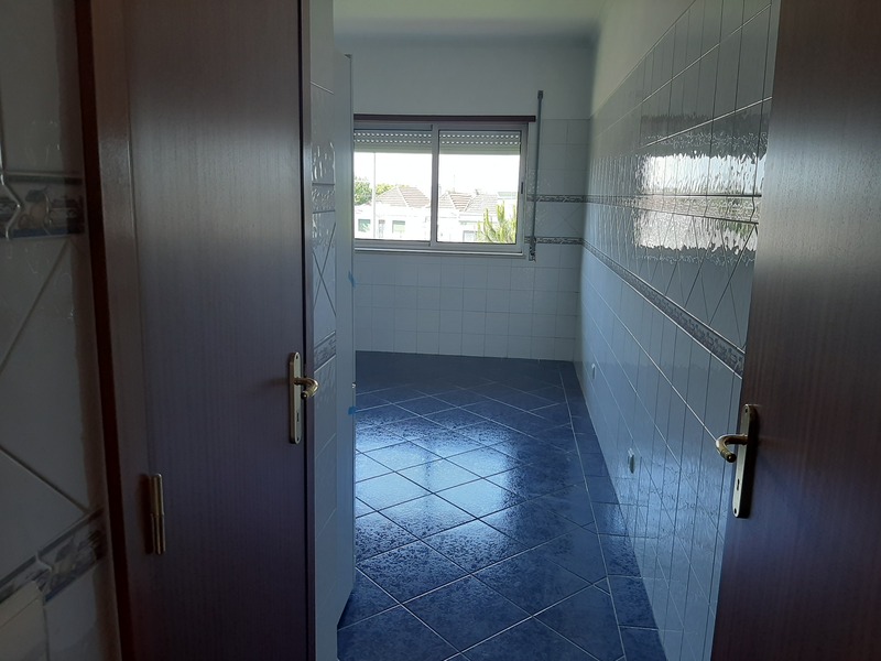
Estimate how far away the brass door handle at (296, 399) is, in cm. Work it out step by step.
Endpoints: (297, 351), (297, 444)
Real size ~ 18.3 cm
Apparent size = 444 - 351 = 93 px
Focal length ~ 690 px
Distance from the camera = focal length * real size / apparent size = 690 * 18.3 / 93 = 135.8 cm
